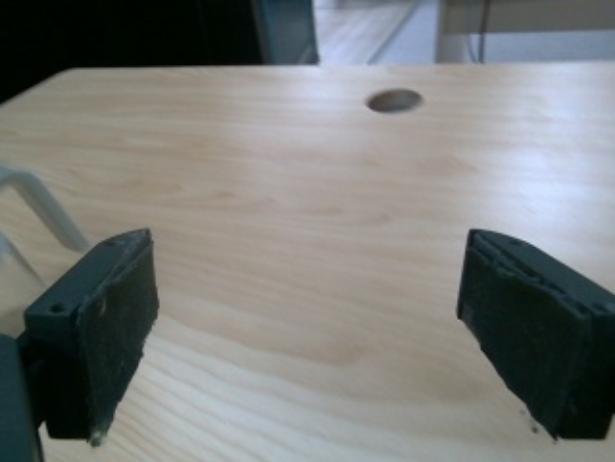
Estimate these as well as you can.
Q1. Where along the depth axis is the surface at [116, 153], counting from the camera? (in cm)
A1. Roughly 39.8 cm

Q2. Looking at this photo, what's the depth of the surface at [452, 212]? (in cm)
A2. Roughly 26.8 cm

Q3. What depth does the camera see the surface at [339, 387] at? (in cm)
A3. Roughly 19.1 cm

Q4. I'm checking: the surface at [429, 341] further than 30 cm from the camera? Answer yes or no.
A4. No

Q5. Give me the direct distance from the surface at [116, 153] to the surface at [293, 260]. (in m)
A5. Roughly 0.249 m

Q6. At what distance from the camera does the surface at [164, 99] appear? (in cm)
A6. Roughly 48.2 cm

